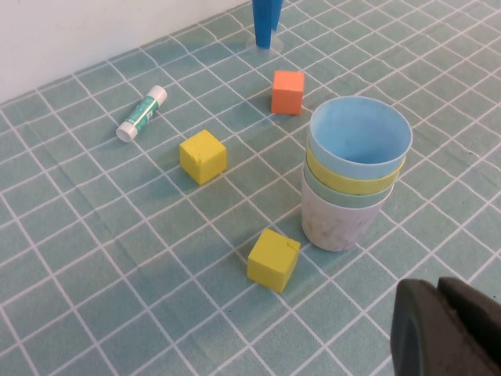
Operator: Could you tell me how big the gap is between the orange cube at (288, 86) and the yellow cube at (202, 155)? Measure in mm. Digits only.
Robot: 105
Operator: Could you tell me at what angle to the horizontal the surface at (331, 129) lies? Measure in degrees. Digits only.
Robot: 72
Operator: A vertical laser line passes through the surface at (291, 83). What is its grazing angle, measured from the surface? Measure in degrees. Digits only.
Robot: 88
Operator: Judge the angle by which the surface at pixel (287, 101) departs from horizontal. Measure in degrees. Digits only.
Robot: 86
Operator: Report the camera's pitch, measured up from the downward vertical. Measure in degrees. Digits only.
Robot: 40
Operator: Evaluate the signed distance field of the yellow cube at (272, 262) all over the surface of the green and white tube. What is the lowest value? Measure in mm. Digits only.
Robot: 196
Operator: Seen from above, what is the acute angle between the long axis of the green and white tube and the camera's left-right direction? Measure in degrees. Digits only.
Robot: 66
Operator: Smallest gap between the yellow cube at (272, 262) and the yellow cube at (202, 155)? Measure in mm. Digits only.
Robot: 100
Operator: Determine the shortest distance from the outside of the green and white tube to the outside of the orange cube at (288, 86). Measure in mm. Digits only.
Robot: 125
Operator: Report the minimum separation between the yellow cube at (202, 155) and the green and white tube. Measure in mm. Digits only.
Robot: 67
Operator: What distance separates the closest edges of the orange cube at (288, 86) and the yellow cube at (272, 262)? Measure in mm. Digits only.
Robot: 196
